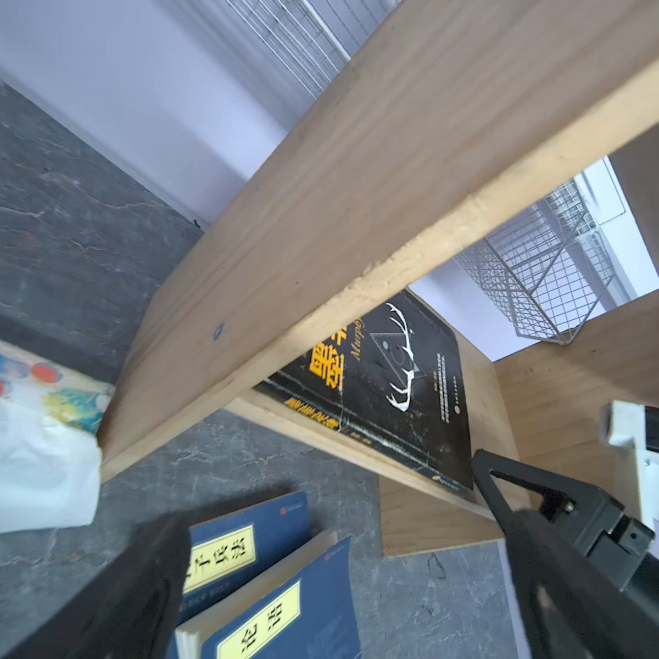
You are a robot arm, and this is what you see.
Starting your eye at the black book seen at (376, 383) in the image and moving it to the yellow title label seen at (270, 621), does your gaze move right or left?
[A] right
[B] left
B
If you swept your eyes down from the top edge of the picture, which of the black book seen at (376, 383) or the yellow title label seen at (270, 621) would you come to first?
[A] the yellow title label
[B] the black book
B
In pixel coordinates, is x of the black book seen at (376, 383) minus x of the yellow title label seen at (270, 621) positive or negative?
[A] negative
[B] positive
B
